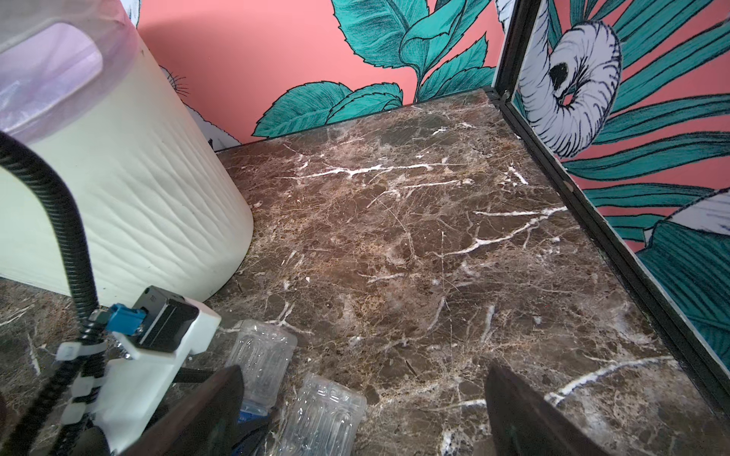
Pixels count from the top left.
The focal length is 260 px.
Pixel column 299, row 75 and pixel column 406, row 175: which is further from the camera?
Pixel column 299, row 75.
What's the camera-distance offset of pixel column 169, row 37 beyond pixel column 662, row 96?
0.150 metres.
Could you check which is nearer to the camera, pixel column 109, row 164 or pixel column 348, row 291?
Pixel column 109, row 164.
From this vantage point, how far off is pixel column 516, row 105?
0.543 metres.
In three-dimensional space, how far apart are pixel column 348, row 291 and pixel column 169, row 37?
0.497 metres.
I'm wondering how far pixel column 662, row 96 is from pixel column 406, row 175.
0.296 metres.
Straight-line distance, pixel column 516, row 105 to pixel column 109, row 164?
0.663 metres.
